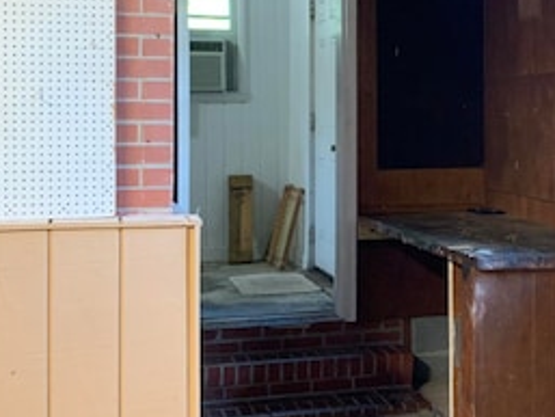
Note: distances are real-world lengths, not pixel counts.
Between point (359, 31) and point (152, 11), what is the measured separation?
76.3 inches

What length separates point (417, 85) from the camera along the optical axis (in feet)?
15.1

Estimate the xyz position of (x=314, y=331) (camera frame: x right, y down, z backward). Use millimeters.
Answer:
(191, 603, -4636)

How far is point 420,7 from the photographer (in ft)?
15.0

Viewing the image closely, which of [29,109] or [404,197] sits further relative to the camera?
[404,197]

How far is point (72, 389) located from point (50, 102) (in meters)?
0.81

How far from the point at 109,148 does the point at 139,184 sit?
159mm

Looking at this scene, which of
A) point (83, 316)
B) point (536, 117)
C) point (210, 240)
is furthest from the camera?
point (210, 240)

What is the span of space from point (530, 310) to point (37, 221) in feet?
5.18

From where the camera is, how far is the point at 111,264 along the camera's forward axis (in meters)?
2.71

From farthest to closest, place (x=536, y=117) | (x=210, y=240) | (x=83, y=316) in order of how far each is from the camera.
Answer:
(x=210, y=240)
(x=536, y=117)
(x=83, y=316)

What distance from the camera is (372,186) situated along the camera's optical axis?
462cm

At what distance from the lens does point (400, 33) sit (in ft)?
15.0

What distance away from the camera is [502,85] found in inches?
175

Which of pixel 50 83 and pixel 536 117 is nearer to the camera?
pixel 50 83

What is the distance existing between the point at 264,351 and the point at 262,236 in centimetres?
241

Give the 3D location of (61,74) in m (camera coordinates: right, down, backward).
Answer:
(-0.61, -0.39, -2.75)

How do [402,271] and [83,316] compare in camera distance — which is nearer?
[83,316]

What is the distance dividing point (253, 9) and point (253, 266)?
187 centimetres

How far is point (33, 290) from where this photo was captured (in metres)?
2.68

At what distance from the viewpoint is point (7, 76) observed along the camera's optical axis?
2.73 meters

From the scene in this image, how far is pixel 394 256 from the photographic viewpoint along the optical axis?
4642mm

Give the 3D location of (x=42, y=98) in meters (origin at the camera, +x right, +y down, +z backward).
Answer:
(-0.66, -0.32, -2.75)
